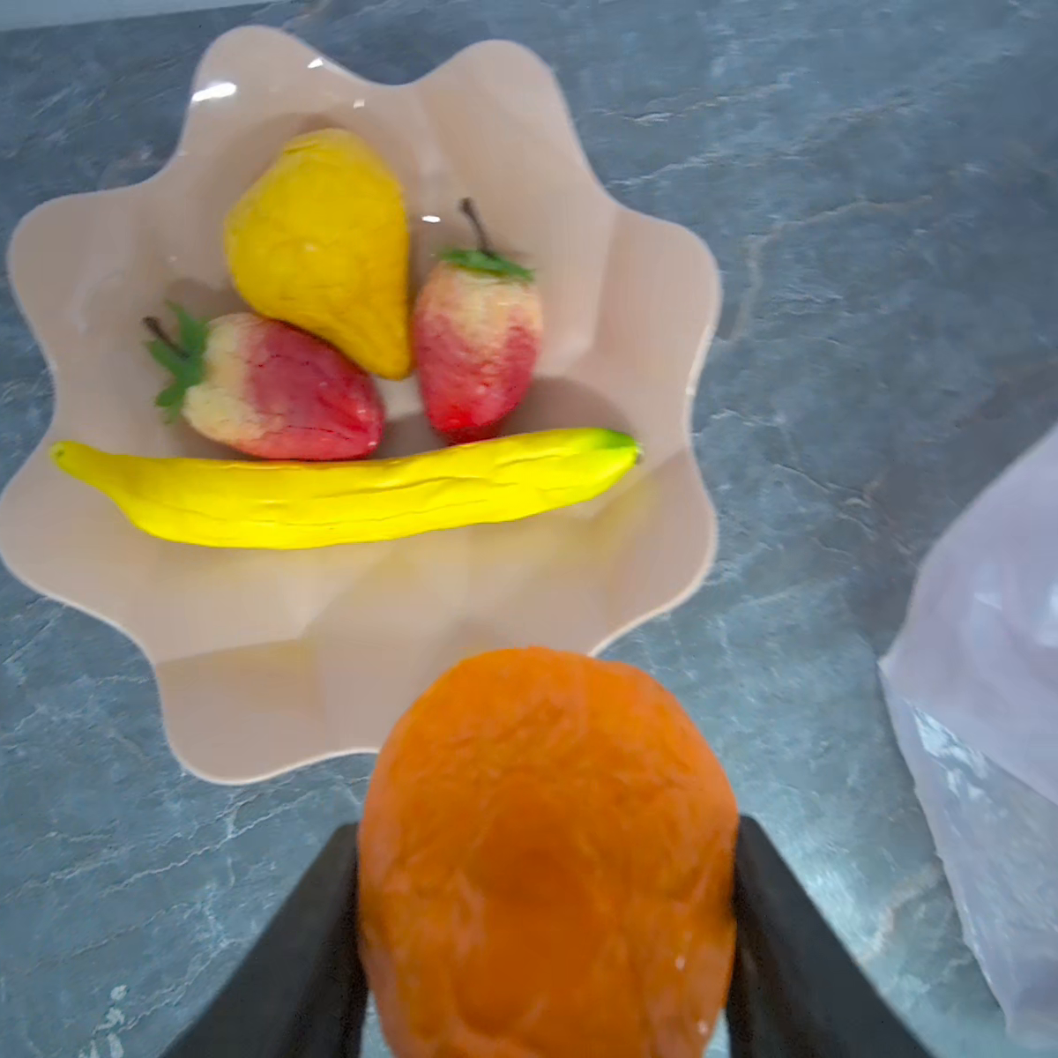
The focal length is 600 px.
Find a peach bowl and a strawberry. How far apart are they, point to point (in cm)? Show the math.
Peach bowl: at (296, 644), depth ≈ 23.7 cm
Strawberry: at (479, 299), depth ≈ 21.6 cm
Difference in the image plane ≈ 14.2 cm
Depth difference = 23.7 - 21.6 = 2.1 cm
Straight-line distance = √(difference in the image plane² + depth difference²) = √(14.2² + 2.1²) = 14.4 cm
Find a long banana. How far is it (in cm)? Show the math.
Pixel: (190, 501)
Opposite edges: (110, 497), (613, 484)
Size in pixels = √((613 - 110)² + (497 - 484)²) = 503 px
True size ≈ 17.0 cm
Distance = focal length · true size / size in pixels = 600 · 17.0 / 503 = 20.3 cm
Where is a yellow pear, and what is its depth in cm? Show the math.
Pixel: (314, 229)
Opposite edges: (227, 256), (408, 252)
Size in pixels = √((408 - 227)² + (256 - 252)²) = 181 px
True size ≈ 6.1 cm
Distance = focal length · true size / size in pixels = 600 · 6.1 / 181 = 20.2 cm
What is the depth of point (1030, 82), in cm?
29.0
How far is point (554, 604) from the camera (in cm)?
23.5
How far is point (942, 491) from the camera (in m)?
0.280
